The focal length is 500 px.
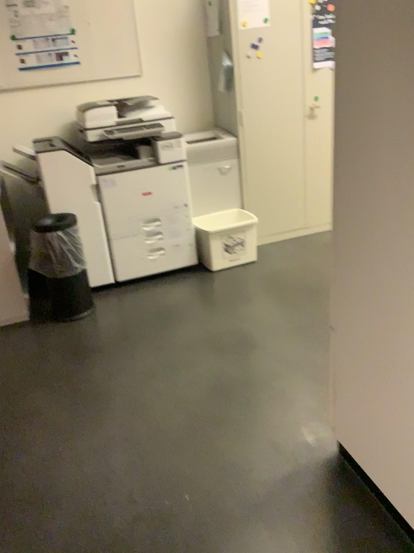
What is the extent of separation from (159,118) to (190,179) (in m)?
0.45

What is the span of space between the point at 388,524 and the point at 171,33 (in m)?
3.27

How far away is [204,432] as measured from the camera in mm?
2031

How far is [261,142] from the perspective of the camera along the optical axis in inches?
137

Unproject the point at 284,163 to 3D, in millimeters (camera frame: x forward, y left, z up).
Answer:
(3617, -560, 813)

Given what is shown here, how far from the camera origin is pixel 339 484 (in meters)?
1.73

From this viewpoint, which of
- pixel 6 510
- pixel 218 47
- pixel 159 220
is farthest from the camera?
pixel 218 47

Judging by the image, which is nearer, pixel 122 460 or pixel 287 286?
pixel 122 460

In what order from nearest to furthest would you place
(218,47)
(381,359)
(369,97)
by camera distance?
(369,97), (381,359), (218,47)

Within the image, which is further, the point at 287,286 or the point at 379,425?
the point at 287,286

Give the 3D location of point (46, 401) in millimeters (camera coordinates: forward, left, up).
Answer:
(2310, 732, -572)

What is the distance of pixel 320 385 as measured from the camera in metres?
2.24

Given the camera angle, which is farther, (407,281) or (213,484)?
(213,484)

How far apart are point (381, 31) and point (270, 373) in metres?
1.59

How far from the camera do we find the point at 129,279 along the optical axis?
3361 mm

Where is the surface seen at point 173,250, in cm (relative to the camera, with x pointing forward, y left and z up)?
(340, 22, 17)

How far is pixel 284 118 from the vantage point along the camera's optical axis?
3.49 metres

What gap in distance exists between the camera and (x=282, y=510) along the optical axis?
166cm

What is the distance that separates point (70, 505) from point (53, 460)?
0.82ft

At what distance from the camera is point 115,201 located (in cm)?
314

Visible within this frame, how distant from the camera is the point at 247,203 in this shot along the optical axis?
11.9 ft

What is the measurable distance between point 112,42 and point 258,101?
1.09m

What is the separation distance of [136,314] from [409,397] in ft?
6.43
